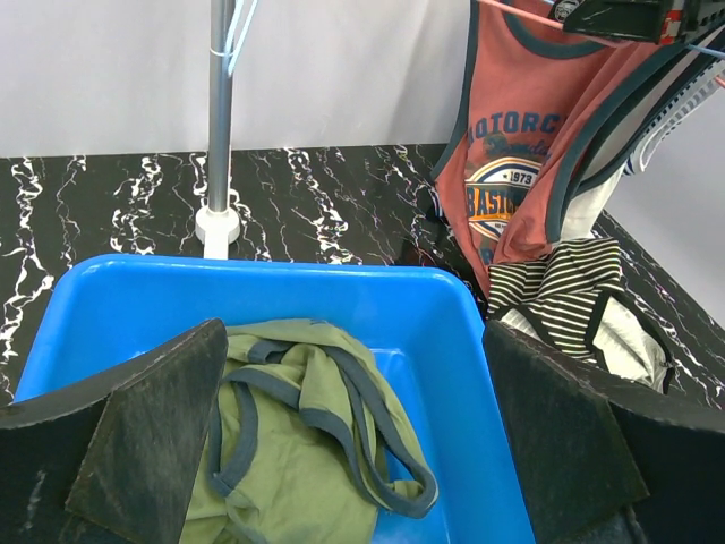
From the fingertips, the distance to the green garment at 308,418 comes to 269 mm.
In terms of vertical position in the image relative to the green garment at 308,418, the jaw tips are further up.
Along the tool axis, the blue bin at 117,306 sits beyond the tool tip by 165 mm.
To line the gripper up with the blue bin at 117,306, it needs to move 234 mm to the left.
